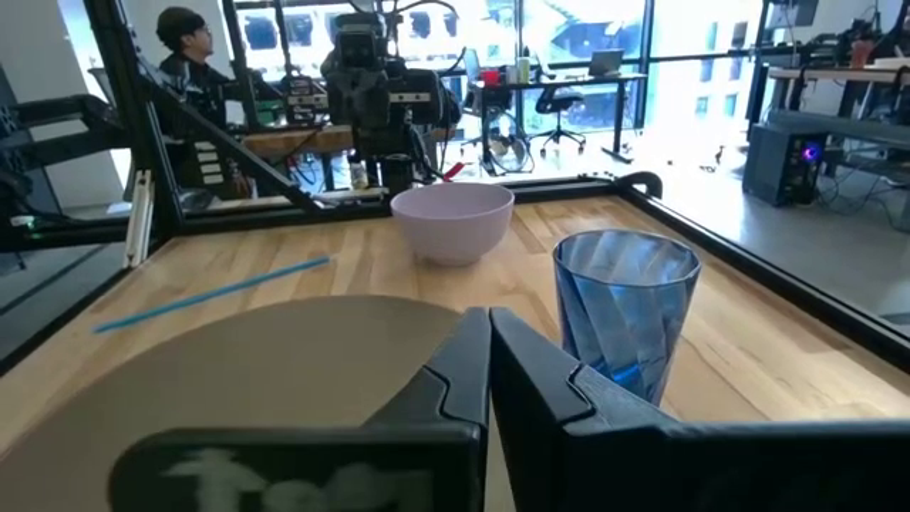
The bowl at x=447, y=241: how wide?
Width-wise, the bowl at x=447, y=241 comes in at 0.124 m.
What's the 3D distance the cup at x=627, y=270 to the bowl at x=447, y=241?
The actual distance between the cup at x=627, y=270 and the bowl at x=447, y=241 is close to 0.233 m.
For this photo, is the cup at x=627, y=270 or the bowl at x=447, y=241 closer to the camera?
For the cup at x=627, y=270 versus the bowl at x=447, y=241, closer to the camera is the cup.
